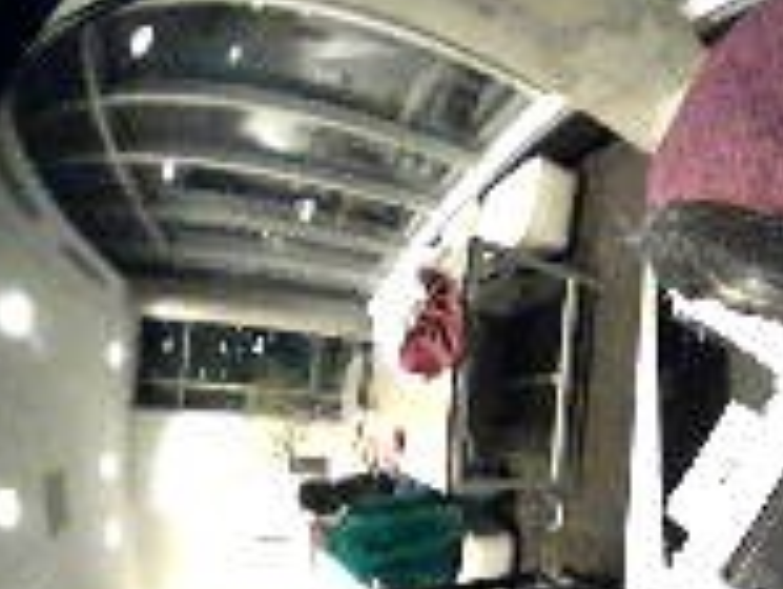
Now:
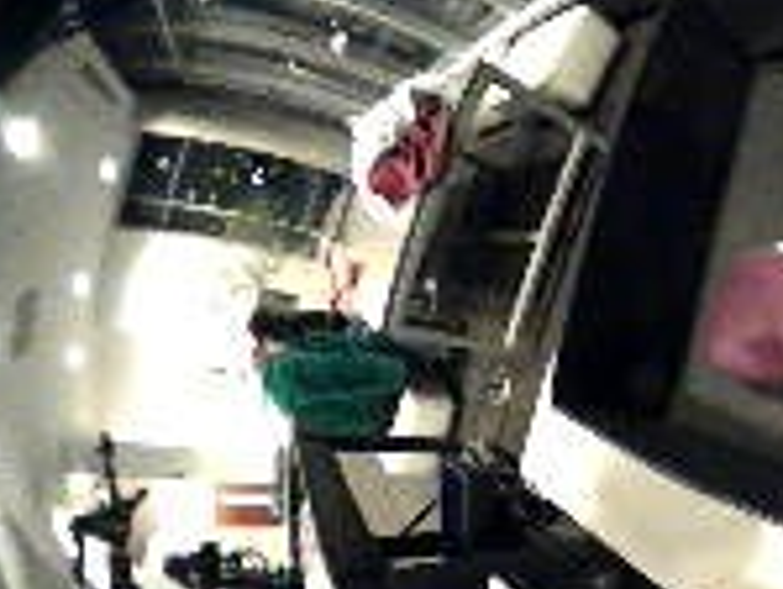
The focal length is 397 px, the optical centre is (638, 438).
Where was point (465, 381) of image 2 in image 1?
[518, 517]
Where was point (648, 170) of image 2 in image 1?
[682, 378]
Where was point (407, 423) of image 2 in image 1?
[473, 566]
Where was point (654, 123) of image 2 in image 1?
[676, 344]
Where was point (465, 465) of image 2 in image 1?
out of view
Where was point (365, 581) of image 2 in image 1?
out of view
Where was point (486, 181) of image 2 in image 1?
[491, 330]
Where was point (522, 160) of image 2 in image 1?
[515, 307]
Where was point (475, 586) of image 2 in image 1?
out of view
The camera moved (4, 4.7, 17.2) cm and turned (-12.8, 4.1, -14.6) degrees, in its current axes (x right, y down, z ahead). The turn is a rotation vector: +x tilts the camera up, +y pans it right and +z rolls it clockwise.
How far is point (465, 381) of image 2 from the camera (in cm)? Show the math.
Same point in image 1: (518, 517)
Lens distortion: too large to triangulate
Depth ≈ 191.0 cm
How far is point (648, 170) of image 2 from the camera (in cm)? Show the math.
Same point in image 1: (682, 378)
Lens distortion: too large to triangulate
Depth ≈ 27.2 cm
